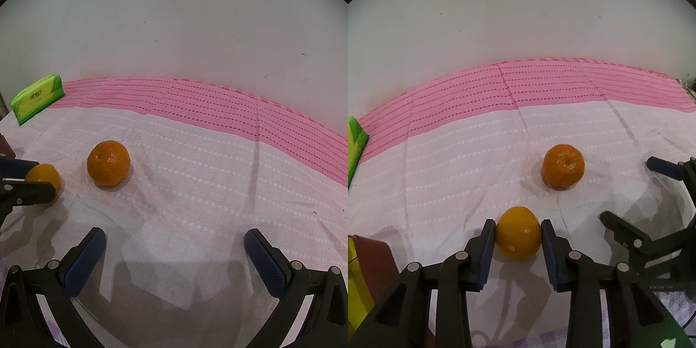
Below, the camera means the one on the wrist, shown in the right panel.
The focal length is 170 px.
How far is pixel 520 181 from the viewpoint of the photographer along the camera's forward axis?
0.511ft

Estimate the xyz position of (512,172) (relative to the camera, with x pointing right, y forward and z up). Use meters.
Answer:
(-0.009, 0.160, 0.001)

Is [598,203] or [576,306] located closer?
[576,306]

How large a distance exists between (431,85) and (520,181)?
247 millimetres

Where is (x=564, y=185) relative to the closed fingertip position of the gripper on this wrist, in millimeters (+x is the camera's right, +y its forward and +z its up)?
(40, 14, 32)

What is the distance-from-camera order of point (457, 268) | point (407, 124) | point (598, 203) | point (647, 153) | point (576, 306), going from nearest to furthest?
point (576, 306) < point (457, 268) < point (598, 203) < point (647, 153) < point (407, 124)

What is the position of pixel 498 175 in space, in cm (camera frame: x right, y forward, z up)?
(-2.3, 15.8, -0.2)

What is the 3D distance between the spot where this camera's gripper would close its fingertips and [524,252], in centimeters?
2.7

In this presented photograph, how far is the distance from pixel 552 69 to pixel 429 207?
0.289 m

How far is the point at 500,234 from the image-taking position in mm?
109

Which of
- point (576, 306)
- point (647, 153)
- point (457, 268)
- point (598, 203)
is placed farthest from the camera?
point (647, 153)

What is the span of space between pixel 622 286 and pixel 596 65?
38.7 cm

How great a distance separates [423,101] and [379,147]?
10.1cm

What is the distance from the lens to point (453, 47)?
209 mm

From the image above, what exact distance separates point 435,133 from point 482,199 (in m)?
0.111

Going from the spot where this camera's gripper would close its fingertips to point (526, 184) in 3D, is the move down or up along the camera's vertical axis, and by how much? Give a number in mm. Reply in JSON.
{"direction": "up", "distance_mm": 32}

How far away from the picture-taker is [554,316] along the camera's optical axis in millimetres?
99

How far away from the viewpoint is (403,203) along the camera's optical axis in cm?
14.2

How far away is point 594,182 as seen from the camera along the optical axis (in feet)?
0.513

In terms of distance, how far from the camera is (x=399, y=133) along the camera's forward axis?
189 millimetres

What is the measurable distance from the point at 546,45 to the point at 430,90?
0.770 feet

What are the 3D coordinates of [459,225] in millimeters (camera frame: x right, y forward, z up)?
(-56, 135, -45)

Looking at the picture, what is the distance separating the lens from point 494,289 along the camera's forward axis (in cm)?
11.1

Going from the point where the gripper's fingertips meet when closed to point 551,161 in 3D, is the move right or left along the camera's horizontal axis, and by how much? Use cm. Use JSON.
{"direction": "right", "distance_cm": 2.8}

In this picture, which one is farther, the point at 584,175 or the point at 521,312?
the point at 584,175

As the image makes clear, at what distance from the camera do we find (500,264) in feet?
0.397

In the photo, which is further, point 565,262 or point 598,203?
point 598,203
